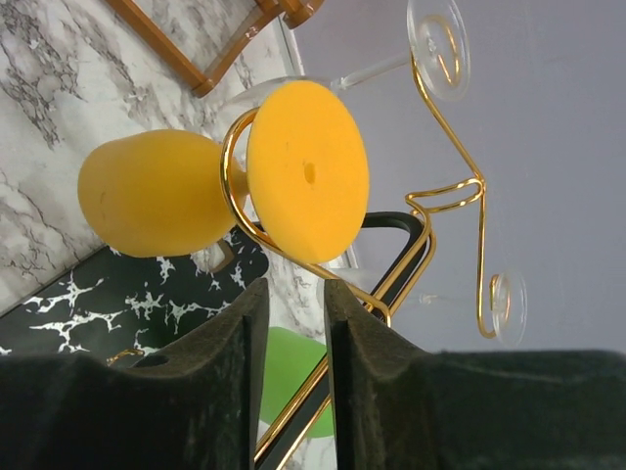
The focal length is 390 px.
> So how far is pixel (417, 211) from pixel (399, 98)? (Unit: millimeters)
Approximately 268 millimeters.
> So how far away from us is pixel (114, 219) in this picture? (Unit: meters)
It's about 0.220 meters away.
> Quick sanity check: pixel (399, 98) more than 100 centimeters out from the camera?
No.
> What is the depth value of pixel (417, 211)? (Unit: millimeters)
Its depth is about 299 millimeters.
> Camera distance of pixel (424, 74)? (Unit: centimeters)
Roughly 22.6 centimeters from the viewpoint.
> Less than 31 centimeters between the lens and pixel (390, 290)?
Yes.
